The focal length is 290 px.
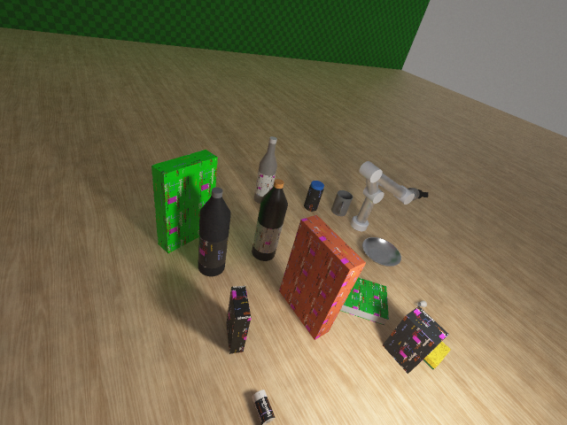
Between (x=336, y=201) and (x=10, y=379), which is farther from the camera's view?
(x=336, y=201)

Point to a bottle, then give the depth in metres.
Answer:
(266, 172), 1.219 metres

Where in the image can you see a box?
(237, 319)

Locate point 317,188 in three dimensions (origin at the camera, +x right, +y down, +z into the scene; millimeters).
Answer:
(147, -105, 1266)

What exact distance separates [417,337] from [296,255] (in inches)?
15.06

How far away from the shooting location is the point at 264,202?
0.922 metres

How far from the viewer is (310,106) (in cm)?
257.8

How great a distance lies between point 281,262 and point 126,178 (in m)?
0.774

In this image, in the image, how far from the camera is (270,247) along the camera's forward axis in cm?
101.5

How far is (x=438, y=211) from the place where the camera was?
158.4 cm

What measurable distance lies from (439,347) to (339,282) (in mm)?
449

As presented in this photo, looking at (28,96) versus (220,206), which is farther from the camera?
(28,96)

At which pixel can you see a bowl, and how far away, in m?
[381,251], 1.216 m

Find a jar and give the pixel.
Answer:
(314, 196)

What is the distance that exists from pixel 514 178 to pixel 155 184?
8.164 ft

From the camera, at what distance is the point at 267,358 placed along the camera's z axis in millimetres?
784

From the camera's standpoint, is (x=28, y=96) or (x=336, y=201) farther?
(x=28, y=96)

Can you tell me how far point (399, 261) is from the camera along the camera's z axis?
3.773 ft

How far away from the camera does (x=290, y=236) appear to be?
46.58 inches

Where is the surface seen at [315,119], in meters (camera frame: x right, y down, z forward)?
(0.259, -0.747, 2.351)

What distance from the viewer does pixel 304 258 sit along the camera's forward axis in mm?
803
